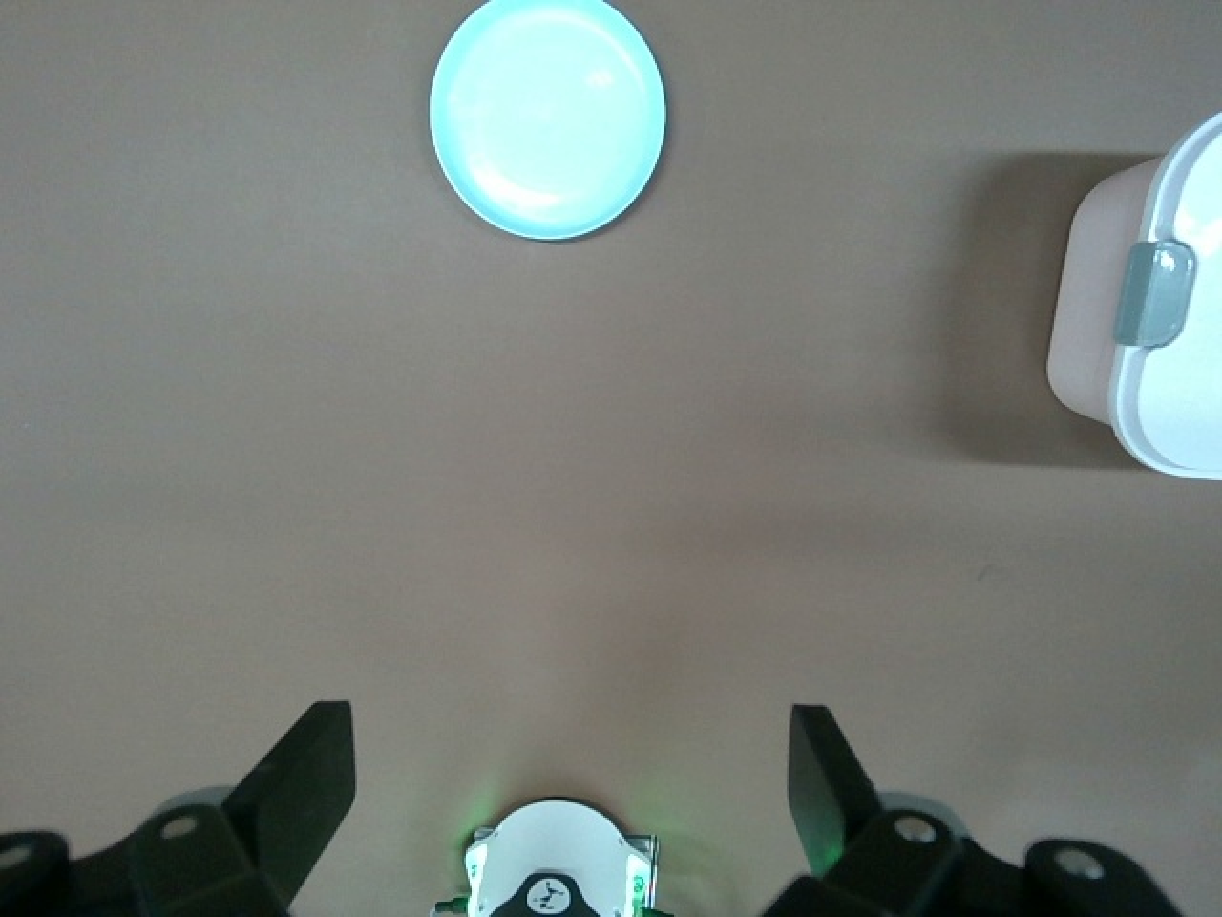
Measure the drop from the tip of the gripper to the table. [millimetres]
The tool tip's height over the table is 499mm.
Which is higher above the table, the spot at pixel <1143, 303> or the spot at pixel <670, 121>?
Of the spot at pixel <1143, 303> and the spot at pixel <670, 121>, the spot at pixel <1143, 303> is higher.
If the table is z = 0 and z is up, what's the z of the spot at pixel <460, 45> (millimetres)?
The spot at pixel <460, 45> is 17mm above the table.
